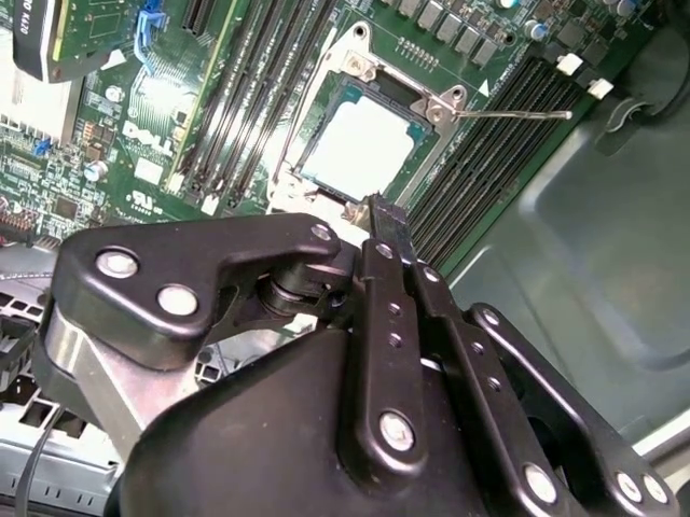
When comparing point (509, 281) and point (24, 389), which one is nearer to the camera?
point (509, 281)

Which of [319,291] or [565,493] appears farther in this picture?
[319,291]

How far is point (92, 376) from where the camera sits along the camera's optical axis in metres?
0.07

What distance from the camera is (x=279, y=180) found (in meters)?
0.23

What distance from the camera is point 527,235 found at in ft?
0.73

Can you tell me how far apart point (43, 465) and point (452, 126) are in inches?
11.63

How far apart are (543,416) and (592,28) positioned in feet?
0.59

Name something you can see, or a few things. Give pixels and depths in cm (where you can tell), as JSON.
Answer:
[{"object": "cpu", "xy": [361, 145], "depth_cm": 21.5}, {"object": "thin locking lever wire", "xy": [522, 114]}]

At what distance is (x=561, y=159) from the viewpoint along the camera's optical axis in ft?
0.74

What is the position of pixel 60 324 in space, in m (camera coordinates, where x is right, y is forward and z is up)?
(-0.047, 0.070, -0.011)

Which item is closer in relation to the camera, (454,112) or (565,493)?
(565,493)

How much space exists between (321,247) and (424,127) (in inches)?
5.09

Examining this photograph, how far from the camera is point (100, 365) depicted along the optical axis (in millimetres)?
66

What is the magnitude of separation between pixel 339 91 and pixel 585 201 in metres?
0.13

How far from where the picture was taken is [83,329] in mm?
68

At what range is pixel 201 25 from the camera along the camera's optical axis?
184 mm

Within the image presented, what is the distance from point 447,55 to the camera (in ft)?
0.65

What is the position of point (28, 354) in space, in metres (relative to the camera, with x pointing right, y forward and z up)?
(-0.171, 0.229, -0.054)
